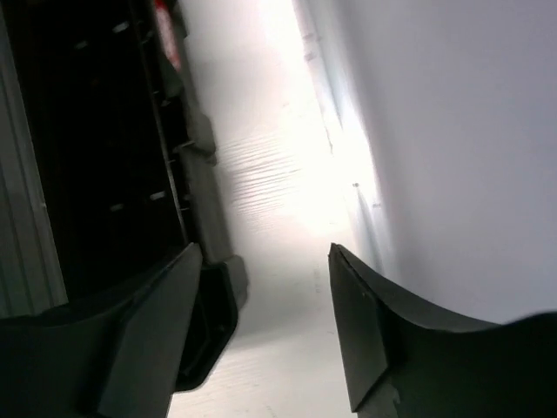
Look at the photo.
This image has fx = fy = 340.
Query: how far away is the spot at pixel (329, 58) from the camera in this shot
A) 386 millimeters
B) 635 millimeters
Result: A)
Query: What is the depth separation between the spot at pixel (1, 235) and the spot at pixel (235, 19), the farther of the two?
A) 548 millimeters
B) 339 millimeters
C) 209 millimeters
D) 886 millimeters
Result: C)
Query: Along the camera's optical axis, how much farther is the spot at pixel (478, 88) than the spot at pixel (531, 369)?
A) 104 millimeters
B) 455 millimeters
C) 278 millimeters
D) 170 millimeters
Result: C)
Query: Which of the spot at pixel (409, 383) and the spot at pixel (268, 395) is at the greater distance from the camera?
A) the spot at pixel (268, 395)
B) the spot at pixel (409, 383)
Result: A)
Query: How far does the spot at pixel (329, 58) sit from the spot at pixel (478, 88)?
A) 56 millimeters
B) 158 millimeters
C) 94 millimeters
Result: B)
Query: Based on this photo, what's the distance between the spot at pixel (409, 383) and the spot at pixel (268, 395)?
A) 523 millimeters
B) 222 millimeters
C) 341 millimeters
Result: C)
